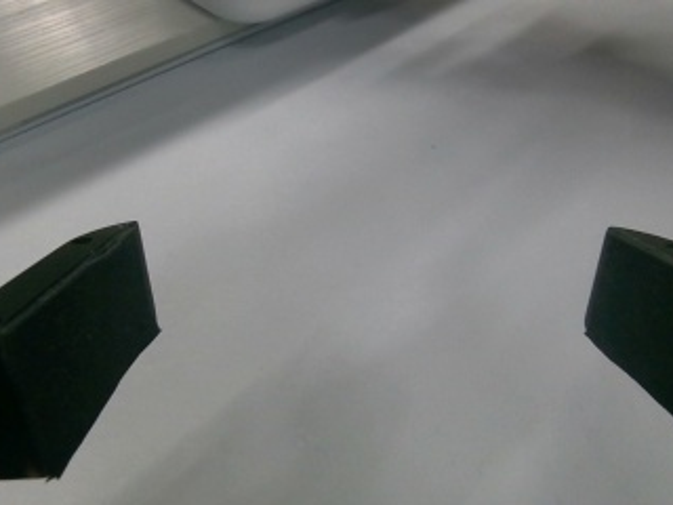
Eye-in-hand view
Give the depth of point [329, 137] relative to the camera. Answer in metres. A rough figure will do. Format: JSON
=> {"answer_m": 0.20}
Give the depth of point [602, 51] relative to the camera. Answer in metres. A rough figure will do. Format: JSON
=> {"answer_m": 0.24}
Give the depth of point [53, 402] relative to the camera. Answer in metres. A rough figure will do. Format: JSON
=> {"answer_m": 0.07}
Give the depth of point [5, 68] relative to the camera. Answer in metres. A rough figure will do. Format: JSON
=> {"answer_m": 0.20}
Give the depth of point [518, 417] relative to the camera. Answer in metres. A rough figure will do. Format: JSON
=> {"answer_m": 0.13}
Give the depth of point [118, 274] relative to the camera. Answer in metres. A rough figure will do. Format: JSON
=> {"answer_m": 0.08}
